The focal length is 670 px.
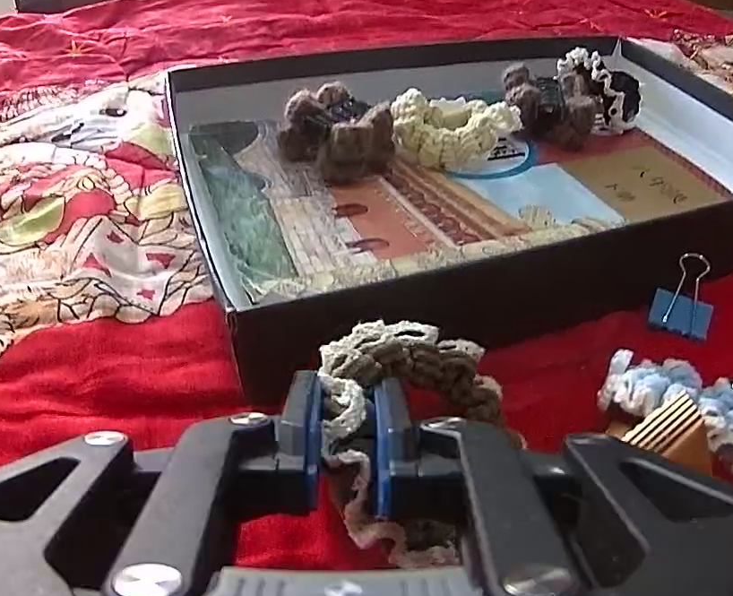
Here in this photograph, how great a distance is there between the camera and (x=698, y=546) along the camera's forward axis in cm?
6.5

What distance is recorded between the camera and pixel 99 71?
452mm

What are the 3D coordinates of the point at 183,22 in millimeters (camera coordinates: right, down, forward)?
(-161, -240, 536)

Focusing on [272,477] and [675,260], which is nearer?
[272,477]

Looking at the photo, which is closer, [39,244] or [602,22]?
[39,244]

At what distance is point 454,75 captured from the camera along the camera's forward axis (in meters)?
0.404

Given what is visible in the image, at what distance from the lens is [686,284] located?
0.255m

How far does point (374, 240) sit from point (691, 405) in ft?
0.530

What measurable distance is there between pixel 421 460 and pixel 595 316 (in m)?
0.169

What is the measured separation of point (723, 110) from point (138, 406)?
1.202 ft

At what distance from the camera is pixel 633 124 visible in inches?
14.79

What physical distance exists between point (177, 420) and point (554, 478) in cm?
15.1

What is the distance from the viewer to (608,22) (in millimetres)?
590

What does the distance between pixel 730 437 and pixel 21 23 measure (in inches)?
25.19

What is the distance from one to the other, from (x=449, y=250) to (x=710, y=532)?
215mm

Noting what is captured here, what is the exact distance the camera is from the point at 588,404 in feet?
0.719

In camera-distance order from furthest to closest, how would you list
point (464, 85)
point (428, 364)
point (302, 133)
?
point (464, 85)
point (302, 133)
point (428, 364)

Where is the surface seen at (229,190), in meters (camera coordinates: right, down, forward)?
(-0.064, -0.050, 0.307)

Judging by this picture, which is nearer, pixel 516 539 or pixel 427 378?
pixel 516 539

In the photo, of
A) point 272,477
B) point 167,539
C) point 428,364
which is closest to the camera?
point 167,539

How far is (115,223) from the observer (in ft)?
0.955

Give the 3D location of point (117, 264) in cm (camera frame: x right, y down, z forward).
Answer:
(-10.5, -1.3, 26.8)

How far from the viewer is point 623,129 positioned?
371 millimetres
